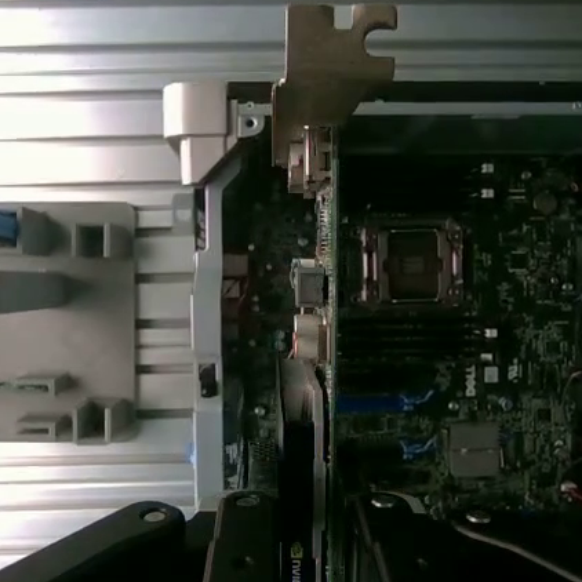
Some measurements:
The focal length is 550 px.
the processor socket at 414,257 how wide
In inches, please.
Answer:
Somewhere near 3.2 inches.
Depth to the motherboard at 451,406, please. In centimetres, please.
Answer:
About 45.9 centimetres from the camera.
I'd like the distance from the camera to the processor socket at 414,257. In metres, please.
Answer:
About 0.455 metres.
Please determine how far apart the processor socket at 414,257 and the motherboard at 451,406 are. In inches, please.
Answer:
It's about 5.1 inches.
